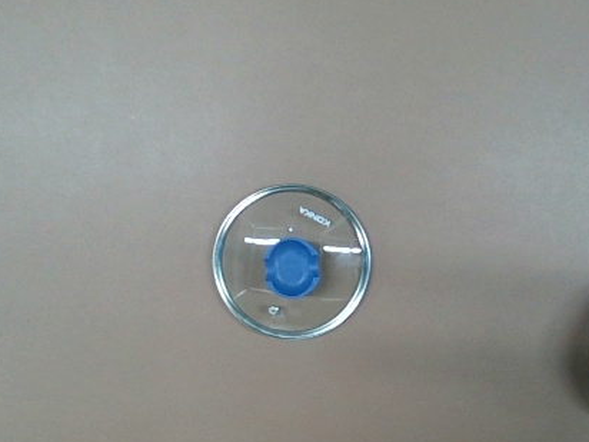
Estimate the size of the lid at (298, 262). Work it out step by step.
Actual span ≈ 17.2 cm
Edge pixels: (214, 268), (369, 257)
Apparent span = √((369 - 214)² + (268 - 257)²) = 155 px
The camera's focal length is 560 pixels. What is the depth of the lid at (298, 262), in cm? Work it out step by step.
Depth = focal length × actual span / apparent span = 560 × 17.2 / 155 = 62.1 cm
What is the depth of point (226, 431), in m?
0.647
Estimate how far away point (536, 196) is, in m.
0.605
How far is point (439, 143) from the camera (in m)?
0.597
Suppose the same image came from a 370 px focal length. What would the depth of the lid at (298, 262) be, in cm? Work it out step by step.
Depth = focal length × actual span / apparent span = 370 × 17.2 / 155 = 41.1 cm
